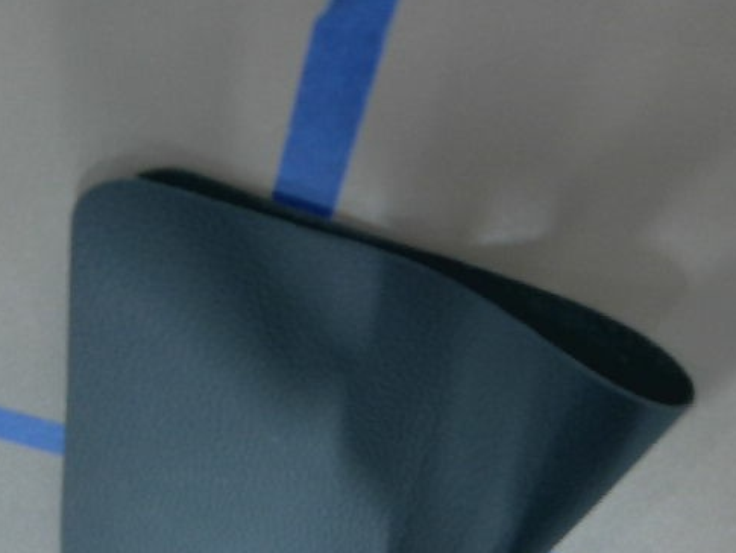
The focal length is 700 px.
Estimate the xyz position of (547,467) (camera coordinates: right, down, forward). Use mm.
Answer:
(32, 34, 123)

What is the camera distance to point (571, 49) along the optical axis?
0.096 meters

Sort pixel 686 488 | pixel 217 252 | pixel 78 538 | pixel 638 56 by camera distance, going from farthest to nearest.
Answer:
pixel 78 538, pixel 686 488, pixel 217 252, pixel 638 56

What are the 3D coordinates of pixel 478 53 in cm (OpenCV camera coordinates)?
(1.6, -3.1, 9.8)

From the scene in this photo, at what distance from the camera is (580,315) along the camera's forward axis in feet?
0.394

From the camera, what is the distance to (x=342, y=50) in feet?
0.327

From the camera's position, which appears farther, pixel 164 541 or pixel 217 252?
pixel 164 541

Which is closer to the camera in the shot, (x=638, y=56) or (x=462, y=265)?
(x=638, y=56)

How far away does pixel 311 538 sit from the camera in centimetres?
14.8

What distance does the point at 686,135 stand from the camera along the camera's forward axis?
0.102m

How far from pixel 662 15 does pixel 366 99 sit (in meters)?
0.042

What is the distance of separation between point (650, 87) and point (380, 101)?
0.127 feet

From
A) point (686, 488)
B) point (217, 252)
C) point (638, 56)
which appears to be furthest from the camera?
point (686, 488)

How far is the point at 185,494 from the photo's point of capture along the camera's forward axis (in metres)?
0.149

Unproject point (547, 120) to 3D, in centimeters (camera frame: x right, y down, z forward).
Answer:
(2.6, -2.3, 10.3)

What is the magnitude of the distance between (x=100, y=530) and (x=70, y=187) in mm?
86

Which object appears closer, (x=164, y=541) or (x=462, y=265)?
(x=462, y=265)

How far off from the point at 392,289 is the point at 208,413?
4.6cm

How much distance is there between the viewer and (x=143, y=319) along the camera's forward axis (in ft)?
0.414

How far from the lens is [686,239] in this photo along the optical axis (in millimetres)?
112

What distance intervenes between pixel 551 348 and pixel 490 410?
0.016 m

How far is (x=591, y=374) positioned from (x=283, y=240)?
5.6 cm

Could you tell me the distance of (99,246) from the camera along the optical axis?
0.392ft
